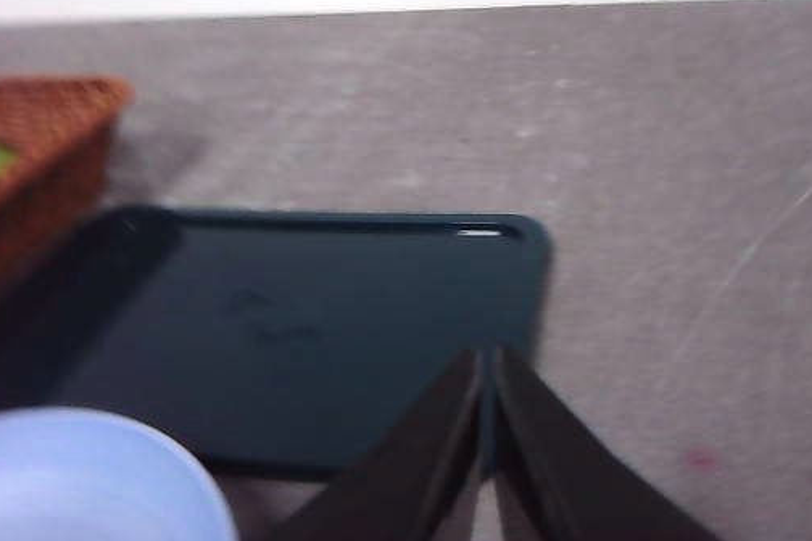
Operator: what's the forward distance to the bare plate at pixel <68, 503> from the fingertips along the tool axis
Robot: 4 in
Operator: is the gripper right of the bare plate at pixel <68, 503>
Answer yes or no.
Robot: yes
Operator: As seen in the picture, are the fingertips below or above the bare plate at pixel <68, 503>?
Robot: above
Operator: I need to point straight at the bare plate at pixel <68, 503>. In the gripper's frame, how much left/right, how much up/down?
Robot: 6 in to the left; 5 in down
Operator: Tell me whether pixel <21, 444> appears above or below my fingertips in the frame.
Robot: below
